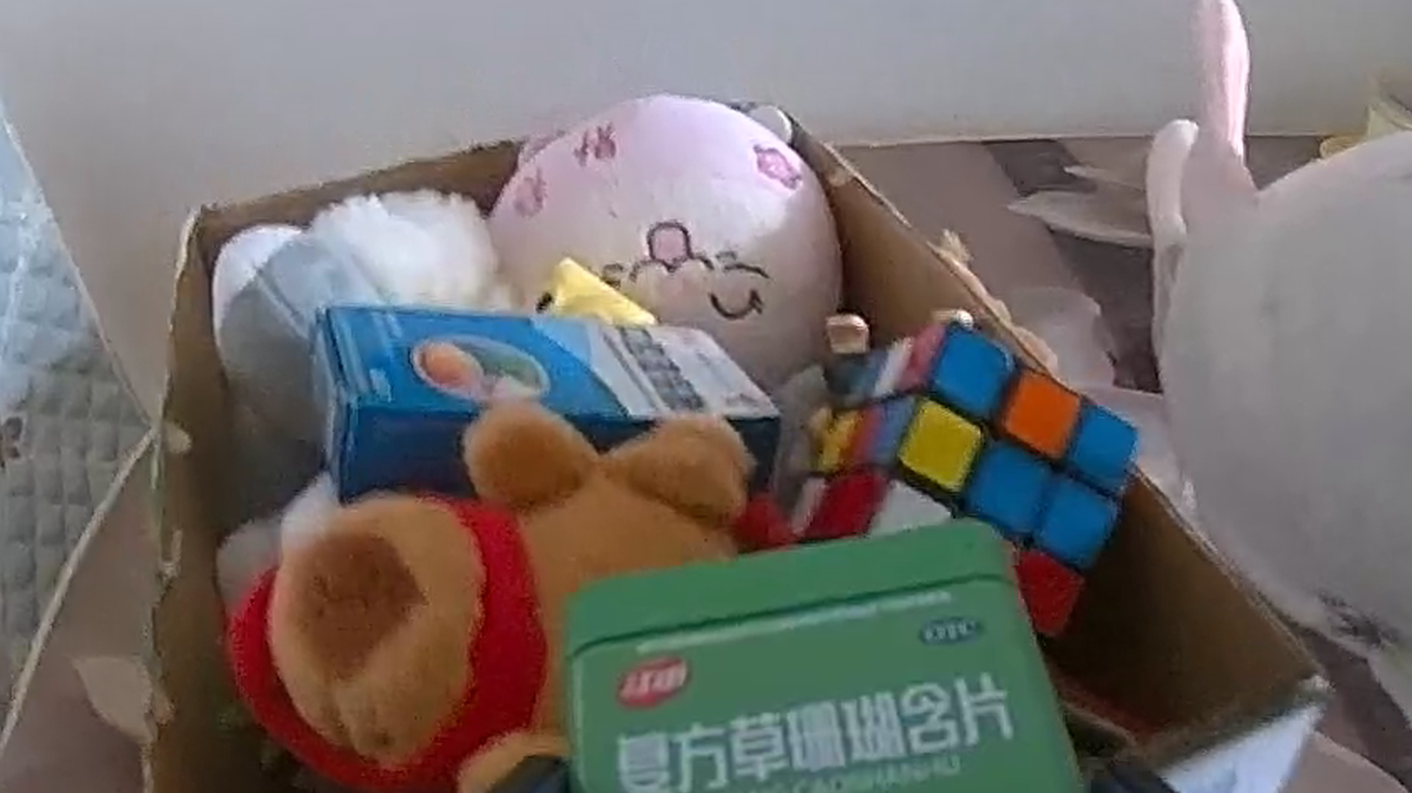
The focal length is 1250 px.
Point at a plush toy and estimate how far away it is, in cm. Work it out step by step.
Position in the image: (680, 201)
Edge pixels: (522, 158), (840, 278)
Apparent span = √((840 - 522)² + (278 - 158)²) = 340 px
Physical span ≈ 10.8 cm
Distance = focal length · physical span / apparent span = 1250 · 10.8 / 340 = 39.7 cm
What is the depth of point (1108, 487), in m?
0.26
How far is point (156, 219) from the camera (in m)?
0.69
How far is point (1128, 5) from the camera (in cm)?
74.7
